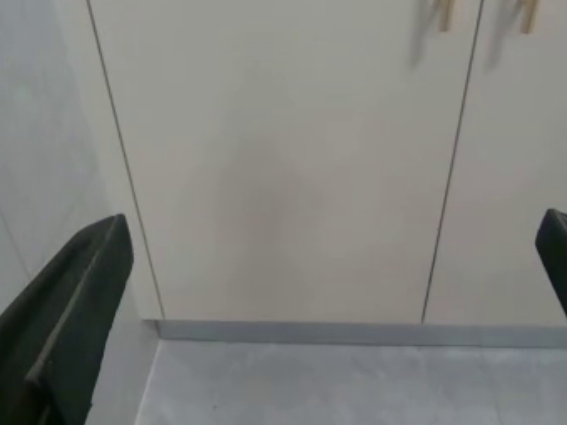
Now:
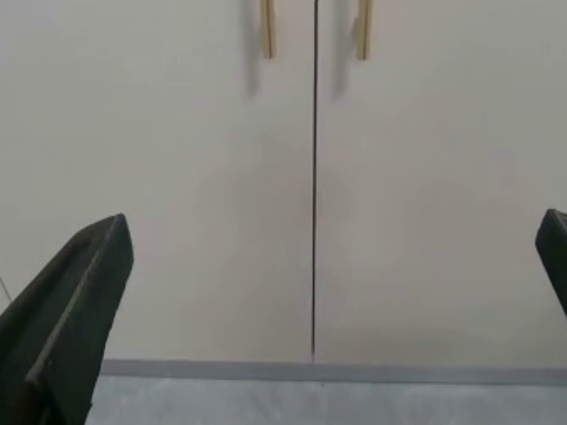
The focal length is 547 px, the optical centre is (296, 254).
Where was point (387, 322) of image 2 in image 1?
[499, 282]
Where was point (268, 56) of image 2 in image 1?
[441, 30]
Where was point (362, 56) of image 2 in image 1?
[525, 29]
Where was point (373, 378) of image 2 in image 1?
[467, 342]
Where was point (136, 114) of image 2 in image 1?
[309, 82]
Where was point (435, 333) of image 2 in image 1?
[542, 293]
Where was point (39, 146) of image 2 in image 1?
[213, 111]
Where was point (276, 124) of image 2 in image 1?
[435, 92]
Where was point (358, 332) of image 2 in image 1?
[471, 292]
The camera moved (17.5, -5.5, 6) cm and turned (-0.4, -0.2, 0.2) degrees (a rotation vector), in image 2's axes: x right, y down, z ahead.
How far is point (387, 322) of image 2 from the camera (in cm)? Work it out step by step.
Match in image 1: (499, 282)
Lens distortion: small
Corrected for the turn = (499, 282) rotated by (0.4, 0.2, -0.2) degrees = (501, 277)
Disparity in x = 501 − 387 = 114 px
Pixels from centre = 501 − 296 = 205 px
Depth = (focal length × move right − pixels from centre × move ahead) / disparity = (547 × 17.5 − 205 × 6) / 114 = (9572.5 − 1230) / 114 = 8342.5 / 114 = 73.2 cm
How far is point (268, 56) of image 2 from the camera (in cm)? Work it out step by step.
Match in image 1: (441, 30)
Lens distortion: small
Corrected for the turn = (441, 30) rotated by (0.4, 0.2, -0.2) degrees = (443, 25)
Disparity in x = 443 − 268 = 175 px
Pixels from centre = 443 − 296 = 147 px
Depth = (focal length × move right − pixels from centre × move ahead) / disparity = (547 × 17.5 − 147 × 6) / 175 = (9572.5 − 882) / 175 = 8690.5 / 175 = 49.7 cm
